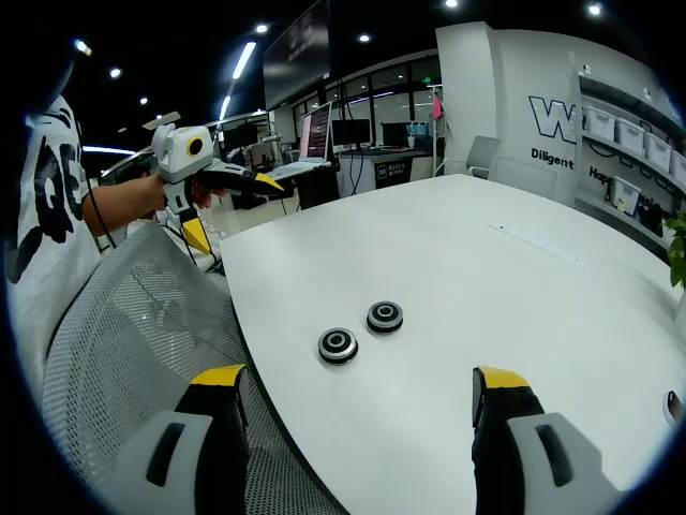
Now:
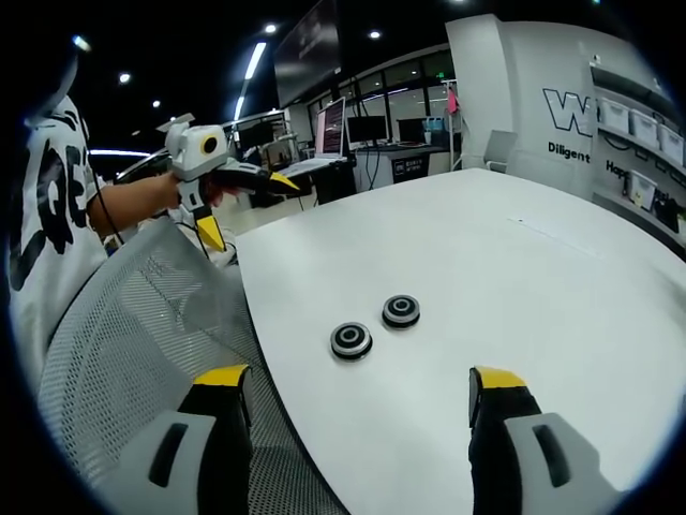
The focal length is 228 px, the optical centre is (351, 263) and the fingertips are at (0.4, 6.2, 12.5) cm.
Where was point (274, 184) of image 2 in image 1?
[259, 184]
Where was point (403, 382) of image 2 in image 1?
[389, 385]
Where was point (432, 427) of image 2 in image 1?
[418, 427]
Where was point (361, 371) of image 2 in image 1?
[348, 375]
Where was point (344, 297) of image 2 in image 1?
[328, 302]
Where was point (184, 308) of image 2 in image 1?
[175, 311]
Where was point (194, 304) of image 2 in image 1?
[184, 306]
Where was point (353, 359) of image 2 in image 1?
[339, 363]
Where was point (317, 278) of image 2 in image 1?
[302, 283]
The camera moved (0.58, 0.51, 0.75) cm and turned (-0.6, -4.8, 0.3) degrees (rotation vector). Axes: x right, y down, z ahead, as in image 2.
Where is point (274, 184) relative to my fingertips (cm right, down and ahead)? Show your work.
In image 1: (259, 184)
Lens distortion: small
With the camera's turn undone = (259, 184) rotated by (0.6, 4.8, -0.3) degrees = (280, 184)
Parallax in x = 280 - 274 = 6 px, too small to triangulate
Depth by eye ≈ 28.3 cm
Right of the camera ≈ -10.4 cm
Down from the camera ≈ -10.8 cm
Offset = (right, down, depth) - fingertips = (-10.4, -10.8, 28.3) - (0.4, 6.2, 12.5) = (-10.8, -17.0, 15.8) cm
Between the fingers? no
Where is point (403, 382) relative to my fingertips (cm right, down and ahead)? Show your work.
In image 1: (389, 385)
Lens distortion: too large to triangulate
Depth by eye ≈ 18.8 cm
Right of the camera ≈ 4.8 cm
Down from the camera ≈ 11.1 cm
Offset = (right, down, depth) - fingertips = (4.8, 11.1, 18.8) - (0.4, 6.2, 12.5) = (4.4, 4.9, 6.3) cm
Between the fingers? no
